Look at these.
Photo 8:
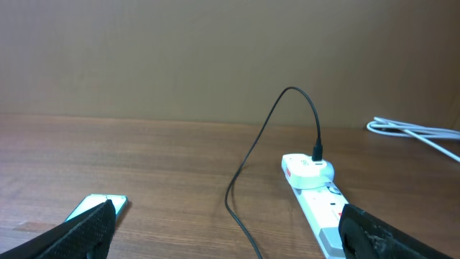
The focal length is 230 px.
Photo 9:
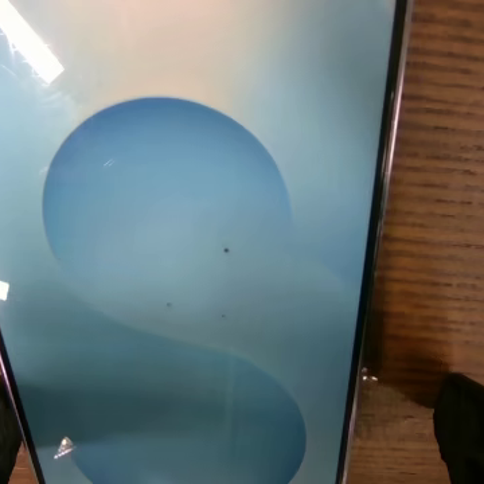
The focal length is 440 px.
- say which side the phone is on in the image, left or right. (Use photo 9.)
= left
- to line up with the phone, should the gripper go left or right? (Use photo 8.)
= left
